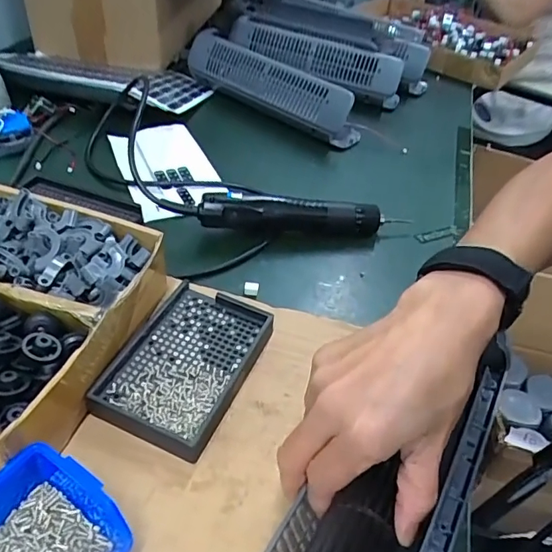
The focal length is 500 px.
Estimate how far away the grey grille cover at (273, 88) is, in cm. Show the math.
Opposite edges: (189, 51), (360, 136)
True size ≈ 31.2 cm
Size in pixels = √((360 − 189)² + (136 − 51)²) = 191 px
Depth = focal length × true size / size in pixels = 500 × 31.2 / 191 = 81.7 cm
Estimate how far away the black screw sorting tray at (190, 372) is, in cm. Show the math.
Opposite edges: (221, 293), (136, 436)
True size ≈ 13.4 cm
Size in pixels = √((221 − 136)² + (436 − 293)²) = 166 px
Depth = focal length × true size / size in pixels = 500 × 13.4 / 166 = 40.4 cm
